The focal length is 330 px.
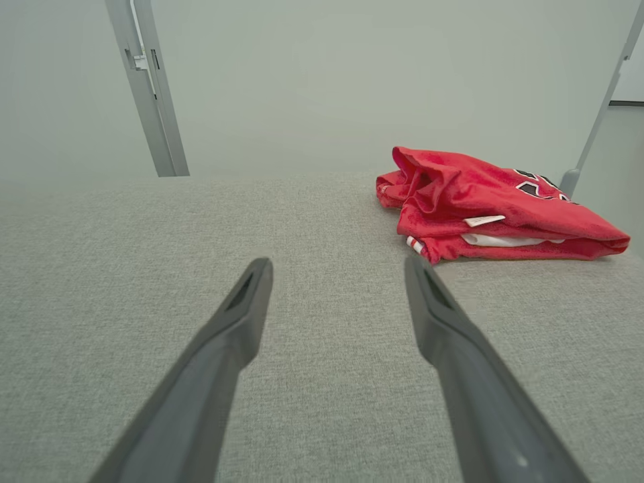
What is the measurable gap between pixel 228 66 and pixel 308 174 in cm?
36.4

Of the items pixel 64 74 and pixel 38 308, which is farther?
pixel 64 74

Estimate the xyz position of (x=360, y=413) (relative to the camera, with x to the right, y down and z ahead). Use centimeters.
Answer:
(2.2, 9.6, 18.5)

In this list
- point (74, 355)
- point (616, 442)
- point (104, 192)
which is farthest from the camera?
point (104, 192)

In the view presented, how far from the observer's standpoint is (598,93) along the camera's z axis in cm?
71.5

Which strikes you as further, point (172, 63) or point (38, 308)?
point (172, 63)

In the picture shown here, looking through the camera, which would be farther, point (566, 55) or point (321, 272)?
point (566, 55)

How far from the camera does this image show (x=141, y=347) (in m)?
0.215

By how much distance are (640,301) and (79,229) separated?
1.655 feet

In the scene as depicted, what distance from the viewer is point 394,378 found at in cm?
20.1

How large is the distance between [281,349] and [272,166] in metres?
0.611

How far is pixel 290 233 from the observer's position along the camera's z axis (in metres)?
0.321

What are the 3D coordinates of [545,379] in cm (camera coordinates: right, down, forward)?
(13.8, 8.6, 20.2)

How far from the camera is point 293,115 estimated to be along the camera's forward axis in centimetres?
71.1

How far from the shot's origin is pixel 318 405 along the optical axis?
18.8 centimetres

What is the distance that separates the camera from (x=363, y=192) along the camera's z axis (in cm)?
39.9

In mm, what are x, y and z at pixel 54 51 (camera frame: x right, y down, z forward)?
(-512, -363, 619)

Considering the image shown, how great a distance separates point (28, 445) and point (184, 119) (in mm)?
663

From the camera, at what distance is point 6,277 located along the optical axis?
10.61 inches

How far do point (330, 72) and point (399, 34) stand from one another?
5.91 inches

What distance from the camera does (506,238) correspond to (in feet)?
0.950

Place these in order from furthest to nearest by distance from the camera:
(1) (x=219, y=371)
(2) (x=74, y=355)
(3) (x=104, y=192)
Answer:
(3) (x=104, y=192) > (2) (x=74, y=355) > (1) (x=219, y=371)

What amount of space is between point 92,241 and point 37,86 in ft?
1.905
